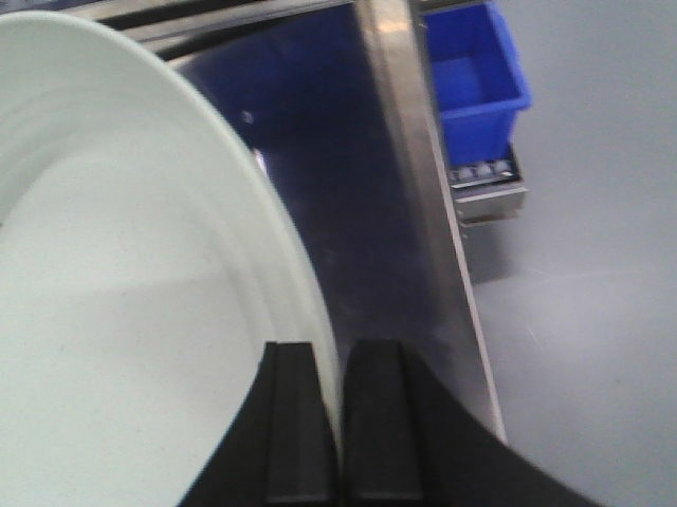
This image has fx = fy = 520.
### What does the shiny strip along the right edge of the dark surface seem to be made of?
It seems to be made of metal.

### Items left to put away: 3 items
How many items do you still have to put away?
I still have 3 items to put away.

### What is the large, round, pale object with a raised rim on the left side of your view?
It is a plate.

### Depth comparison between the pale mint-green plate seen at (117, 306) and the blue bin seen at (471, 58): which is farther?
blue bin

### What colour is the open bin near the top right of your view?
The bin is blue.

